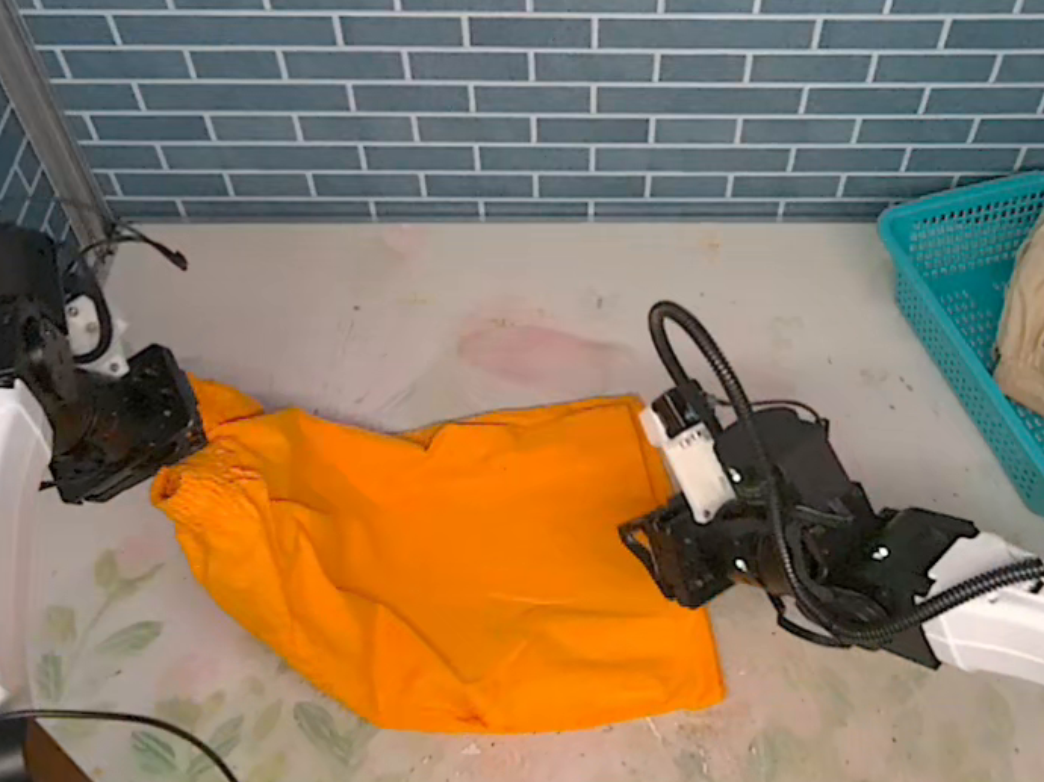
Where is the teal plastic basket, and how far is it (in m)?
(950, 251), 1.167 m
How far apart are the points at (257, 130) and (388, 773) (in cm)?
67.8
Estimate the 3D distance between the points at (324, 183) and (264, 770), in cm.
64.1
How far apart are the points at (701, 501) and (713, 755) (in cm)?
23.9
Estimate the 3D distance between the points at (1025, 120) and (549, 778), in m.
0.822
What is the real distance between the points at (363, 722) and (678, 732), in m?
0.248
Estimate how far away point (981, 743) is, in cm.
87.5
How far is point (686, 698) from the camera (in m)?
0.889
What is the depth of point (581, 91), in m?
1.153
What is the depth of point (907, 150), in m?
1.216
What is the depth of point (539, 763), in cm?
86.8
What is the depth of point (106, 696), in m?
0.906
